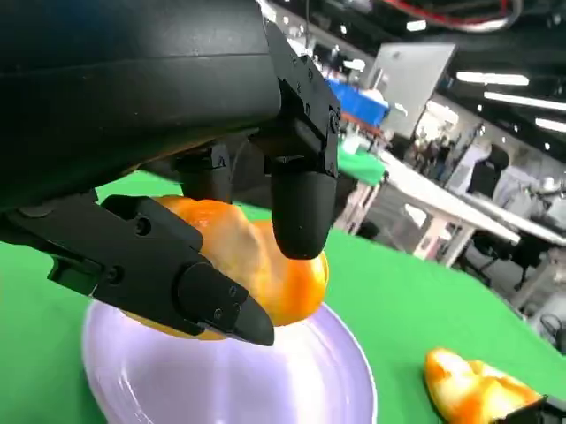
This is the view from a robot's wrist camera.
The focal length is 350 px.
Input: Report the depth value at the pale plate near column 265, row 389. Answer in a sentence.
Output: The pale plate near column 265, row 389 sits about 23.1 centimeters away.
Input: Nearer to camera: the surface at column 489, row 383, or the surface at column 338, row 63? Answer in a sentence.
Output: The surface at column 489, row 383 is nearer.
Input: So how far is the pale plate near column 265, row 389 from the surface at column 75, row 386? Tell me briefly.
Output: Around 11.2 centimeters.
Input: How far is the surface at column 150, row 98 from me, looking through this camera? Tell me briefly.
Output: Roughly 6.1 centimeters from the viewpoint.
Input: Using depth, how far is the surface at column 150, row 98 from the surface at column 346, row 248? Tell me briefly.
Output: Best guess: 49.5 centimeters.
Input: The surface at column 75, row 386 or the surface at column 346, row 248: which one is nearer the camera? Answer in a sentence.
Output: That's the surface at column 75, row 386.
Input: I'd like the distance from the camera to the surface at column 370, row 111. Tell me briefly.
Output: Somewhere near 108.1 centimeters.
